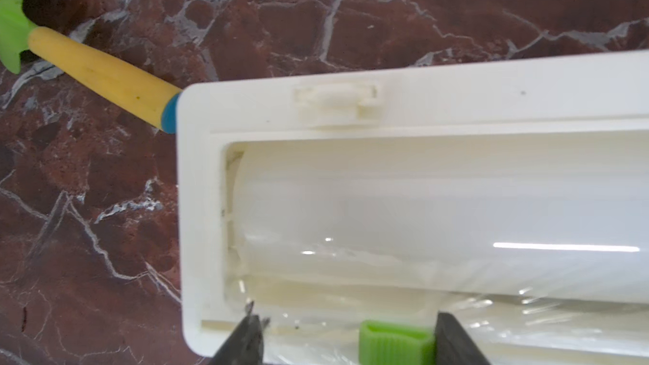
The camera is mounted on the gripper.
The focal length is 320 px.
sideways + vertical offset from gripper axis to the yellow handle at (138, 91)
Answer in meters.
left by 0.116 / up by 0.033
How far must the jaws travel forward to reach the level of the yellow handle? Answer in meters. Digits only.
0.112
